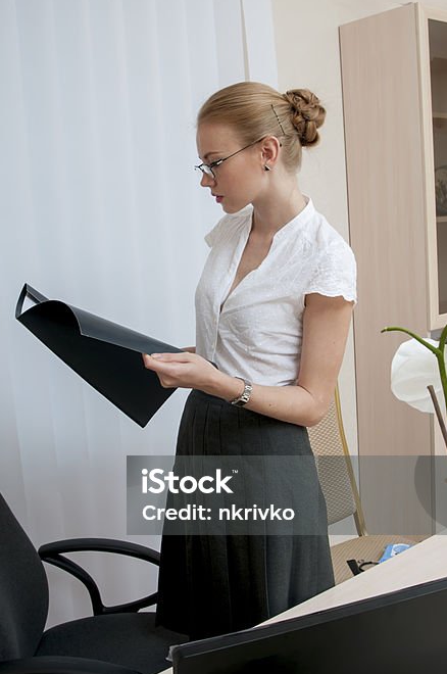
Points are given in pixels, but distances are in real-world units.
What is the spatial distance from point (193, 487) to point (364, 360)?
1497mm

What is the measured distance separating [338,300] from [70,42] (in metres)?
1.07

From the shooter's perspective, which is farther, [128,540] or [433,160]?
[433,160]

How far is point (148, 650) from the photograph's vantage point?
1717 millimetres

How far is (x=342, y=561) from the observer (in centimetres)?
264

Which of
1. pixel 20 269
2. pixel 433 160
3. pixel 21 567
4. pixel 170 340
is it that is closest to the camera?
pixel 21 567

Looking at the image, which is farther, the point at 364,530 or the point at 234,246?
the point at 364,530

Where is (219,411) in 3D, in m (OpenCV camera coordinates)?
(-0.01, 0.17, 1.74)

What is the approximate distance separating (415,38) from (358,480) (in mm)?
1757

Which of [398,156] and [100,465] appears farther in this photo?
[398,156]

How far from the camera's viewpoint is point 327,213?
3.00 meters

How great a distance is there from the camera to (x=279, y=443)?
1.71 meters

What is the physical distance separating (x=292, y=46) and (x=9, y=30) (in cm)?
121

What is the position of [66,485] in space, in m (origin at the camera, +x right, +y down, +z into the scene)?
(-0.44, 0.42, 2.13)

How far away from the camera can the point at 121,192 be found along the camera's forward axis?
219 cm

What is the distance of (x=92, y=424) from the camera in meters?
2.18

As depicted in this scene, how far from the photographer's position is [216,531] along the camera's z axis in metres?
1.75

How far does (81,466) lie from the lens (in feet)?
7.05

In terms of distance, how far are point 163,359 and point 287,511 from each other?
47 cm

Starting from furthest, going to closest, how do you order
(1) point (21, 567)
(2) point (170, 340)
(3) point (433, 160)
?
1. (3) point (433, 160)
2. (2) point (170, 340)
3. (1) point (21, 567)

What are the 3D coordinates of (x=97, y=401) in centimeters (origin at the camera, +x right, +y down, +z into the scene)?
(-36, 19, 218)

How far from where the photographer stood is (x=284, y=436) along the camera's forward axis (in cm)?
172

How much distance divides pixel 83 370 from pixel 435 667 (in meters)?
1.06
